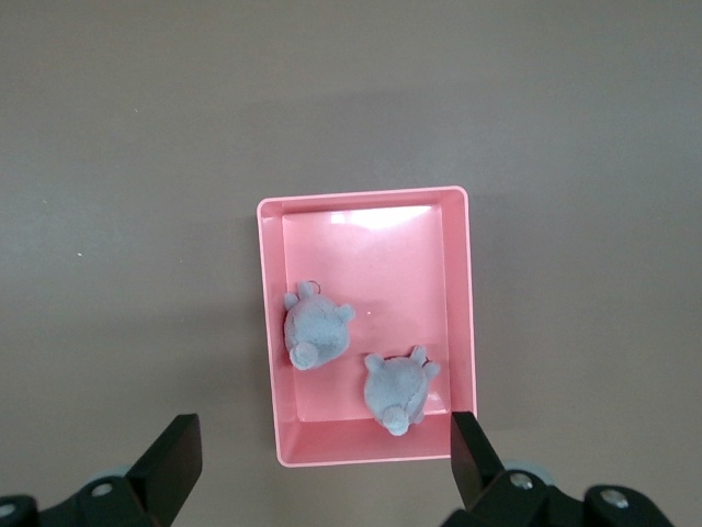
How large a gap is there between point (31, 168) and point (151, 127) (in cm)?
17.9

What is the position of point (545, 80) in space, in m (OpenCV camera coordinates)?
(0.259, -0.248, 0.566)

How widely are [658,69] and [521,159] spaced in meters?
0.216

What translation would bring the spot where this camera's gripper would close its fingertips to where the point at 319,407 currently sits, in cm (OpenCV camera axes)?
(-3.7, 14.4, 44.2)

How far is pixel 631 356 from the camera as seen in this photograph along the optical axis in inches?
23.38

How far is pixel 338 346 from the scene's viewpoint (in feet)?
1.743

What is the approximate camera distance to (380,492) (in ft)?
2.011

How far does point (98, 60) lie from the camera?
0.571 m

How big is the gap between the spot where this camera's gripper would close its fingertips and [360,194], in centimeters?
34.9

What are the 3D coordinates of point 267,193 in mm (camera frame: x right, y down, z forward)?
(-119, -98, 583)

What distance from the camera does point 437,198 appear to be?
1.759ft

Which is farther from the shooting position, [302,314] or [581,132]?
[581,132]

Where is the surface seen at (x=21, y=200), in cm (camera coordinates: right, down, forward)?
(-46.3, -9.0, 58.6)

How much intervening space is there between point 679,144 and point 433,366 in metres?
0.449

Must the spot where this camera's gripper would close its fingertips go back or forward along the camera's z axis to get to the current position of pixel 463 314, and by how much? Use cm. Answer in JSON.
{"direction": "forward", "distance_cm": 35.2}

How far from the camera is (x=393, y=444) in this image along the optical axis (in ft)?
1.767

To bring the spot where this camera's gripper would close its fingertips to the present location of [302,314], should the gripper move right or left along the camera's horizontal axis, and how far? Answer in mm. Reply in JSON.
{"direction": "left", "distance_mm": 53}

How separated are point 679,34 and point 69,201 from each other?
856 mm

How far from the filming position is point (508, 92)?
56.8 centimetres

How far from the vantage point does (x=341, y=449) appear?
20.94 inches

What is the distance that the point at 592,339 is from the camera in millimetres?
593

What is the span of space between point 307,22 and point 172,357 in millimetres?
498

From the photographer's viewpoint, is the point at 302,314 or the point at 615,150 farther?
the point at 615,150

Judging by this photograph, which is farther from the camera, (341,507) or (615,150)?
(341,507)

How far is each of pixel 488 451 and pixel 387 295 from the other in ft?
1.547
